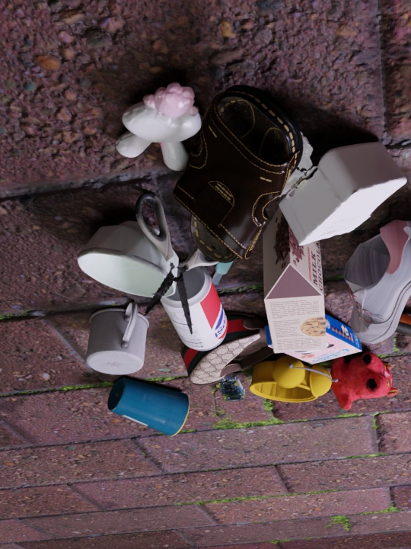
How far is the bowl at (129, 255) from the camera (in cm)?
81.8
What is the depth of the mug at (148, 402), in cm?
119.3
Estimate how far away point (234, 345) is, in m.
1.026
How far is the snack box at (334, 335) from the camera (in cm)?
102.8
